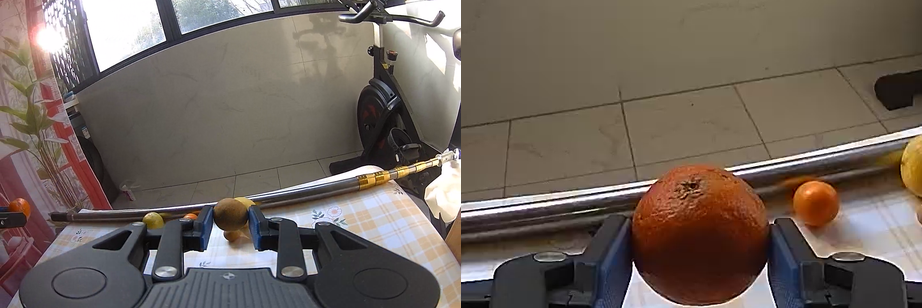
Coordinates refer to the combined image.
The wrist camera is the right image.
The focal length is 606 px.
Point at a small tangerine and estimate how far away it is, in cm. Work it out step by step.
Pixel: (815, 201)
Edge pixels: (798, 186), (833, 221)
Span in pixels = sqrt((833 - 798)^2 + (221 - 186)^2) = 49 px
Real span: about 3.8 cm
Depth = focal length * real span / span in pixels = 606 * 3.8 / 49 = 47.0 cm
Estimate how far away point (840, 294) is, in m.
0.097
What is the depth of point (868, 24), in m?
1.512
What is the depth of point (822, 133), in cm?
134.7
